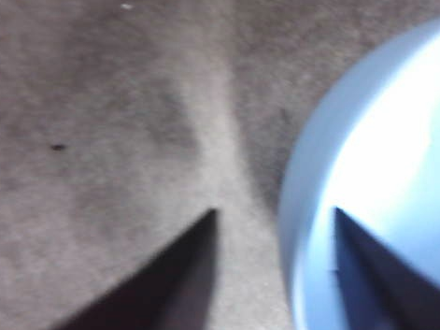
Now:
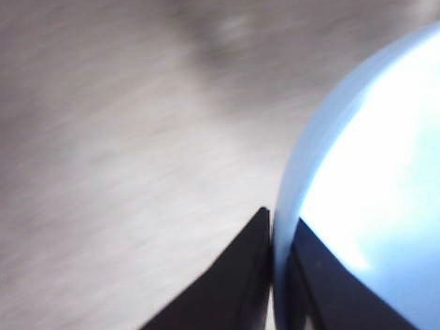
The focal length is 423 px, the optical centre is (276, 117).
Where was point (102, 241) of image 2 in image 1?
[255, 227]
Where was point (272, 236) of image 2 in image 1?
on the gripper
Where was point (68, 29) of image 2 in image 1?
out of view
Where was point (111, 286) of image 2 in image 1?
[254, 285]
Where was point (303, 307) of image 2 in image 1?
on the gripper
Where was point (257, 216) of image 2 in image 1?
on the gripper
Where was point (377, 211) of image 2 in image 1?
out of view
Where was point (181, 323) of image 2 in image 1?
on the gripper
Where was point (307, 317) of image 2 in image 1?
on the gripper
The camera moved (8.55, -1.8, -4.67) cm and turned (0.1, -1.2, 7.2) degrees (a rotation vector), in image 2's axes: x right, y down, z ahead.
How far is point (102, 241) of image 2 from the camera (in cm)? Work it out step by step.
Match in image 1: (255, 227)
Lens distortion: small
With the camera's turn undone = (255, 227) rotated by (-0.1, 1.2, -7.2) degrees = (278, 229)
Disparity in x = 278 - 102 = 176 px
Pixels from centre = 278 - 276 = 2 px
Depth = (focal length · move right - pixels from centre · move ahead) / disparity = (423 · 8.55 - 2 · (-4.67)) / 176 = (3616.65 - (-9.34)) / 176 = 3625.99 / 176 = 20.6 cm
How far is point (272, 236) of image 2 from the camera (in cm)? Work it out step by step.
Match in image 1: it moves with the camera, so can't triangulate
Depth ≈ 10.5 cm
